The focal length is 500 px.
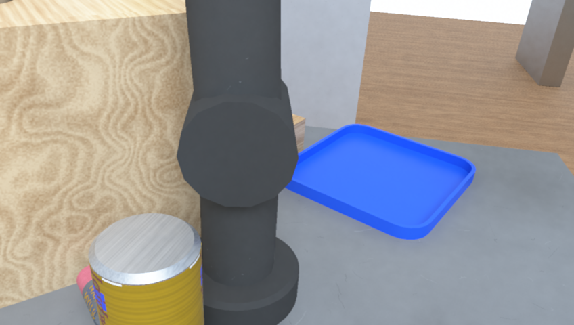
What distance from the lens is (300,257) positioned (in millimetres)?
485

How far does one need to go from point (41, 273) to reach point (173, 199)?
12.2cm

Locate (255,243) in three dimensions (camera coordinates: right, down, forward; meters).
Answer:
(-0.024, 0.061, 0.380)

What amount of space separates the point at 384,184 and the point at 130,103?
32.9 centimetres

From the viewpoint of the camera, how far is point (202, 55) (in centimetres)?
31.2

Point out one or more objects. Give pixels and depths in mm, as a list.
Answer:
- tray (382, 179): 616 mm

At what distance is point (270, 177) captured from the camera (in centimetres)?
33.4

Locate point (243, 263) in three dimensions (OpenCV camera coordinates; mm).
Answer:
(-34, 78, 386)

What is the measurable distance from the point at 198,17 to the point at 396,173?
394mm

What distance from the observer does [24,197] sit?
37.9 centimetres

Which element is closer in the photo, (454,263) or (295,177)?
(454,263)

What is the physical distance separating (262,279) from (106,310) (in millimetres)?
139

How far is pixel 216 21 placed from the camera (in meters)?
0.296

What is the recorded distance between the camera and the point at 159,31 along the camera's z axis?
0.379 metres

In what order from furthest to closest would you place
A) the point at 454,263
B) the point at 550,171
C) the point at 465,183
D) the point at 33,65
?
the point at 550,171 → the point at 465,183 → the point at 454,263 → the point at 33,65

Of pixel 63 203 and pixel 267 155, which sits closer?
pixel 267 155

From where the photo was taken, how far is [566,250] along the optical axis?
519mm

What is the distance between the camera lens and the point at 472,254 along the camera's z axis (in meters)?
0.504
